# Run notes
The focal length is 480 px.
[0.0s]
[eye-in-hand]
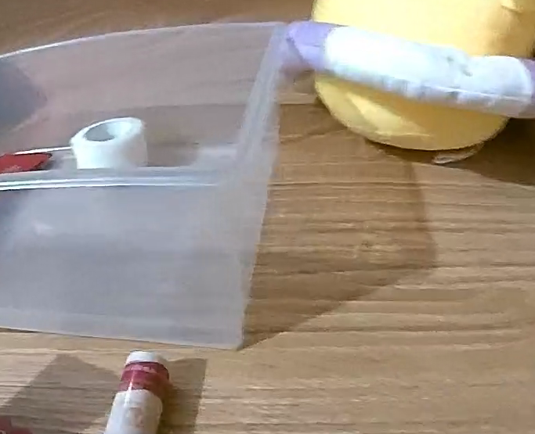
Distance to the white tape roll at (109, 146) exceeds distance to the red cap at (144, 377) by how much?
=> 4.0 inches
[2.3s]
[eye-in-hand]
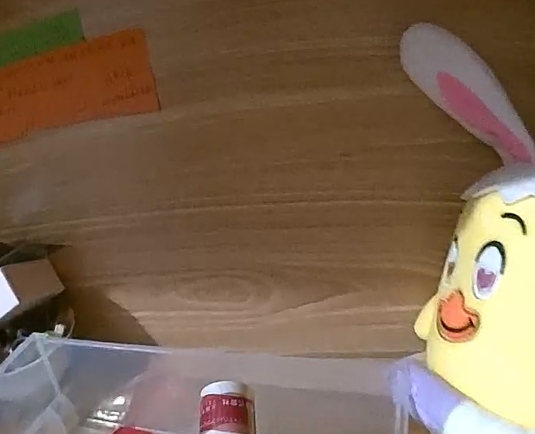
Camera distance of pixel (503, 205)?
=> 9.3 inches
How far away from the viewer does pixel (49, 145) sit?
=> 14.2 inches
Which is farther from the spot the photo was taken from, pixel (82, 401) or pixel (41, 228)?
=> pixel (41, 228)
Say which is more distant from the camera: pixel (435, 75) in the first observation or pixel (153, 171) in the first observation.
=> pixel (435, 75) in the first observation
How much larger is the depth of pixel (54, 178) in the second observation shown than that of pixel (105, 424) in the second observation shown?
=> 1.9 inches
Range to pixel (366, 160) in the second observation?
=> 13.2 inches
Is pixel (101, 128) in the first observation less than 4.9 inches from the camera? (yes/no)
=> no
